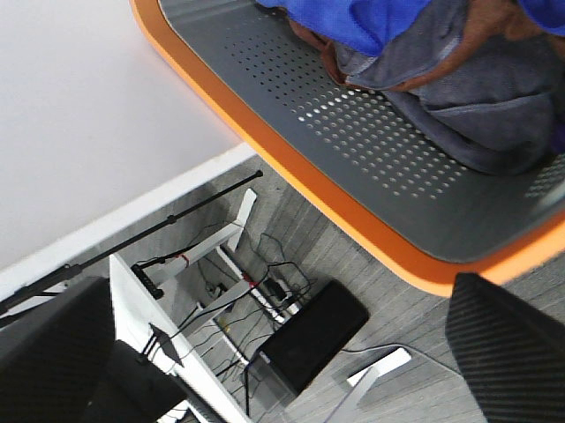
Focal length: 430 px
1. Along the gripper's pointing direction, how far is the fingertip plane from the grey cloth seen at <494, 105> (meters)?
Something like 0.222 meters.
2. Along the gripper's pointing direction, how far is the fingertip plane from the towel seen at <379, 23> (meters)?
Something like 0.272 meters.
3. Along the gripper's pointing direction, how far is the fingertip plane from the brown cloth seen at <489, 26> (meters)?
Something like 0.237 meters.
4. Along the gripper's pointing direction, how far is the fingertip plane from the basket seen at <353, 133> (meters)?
Something like 0.272 meters.
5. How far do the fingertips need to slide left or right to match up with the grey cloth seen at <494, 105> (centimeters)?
Best guess: 16.1 centimeters right.
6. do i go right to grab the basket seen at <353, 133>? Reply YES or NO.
YES.
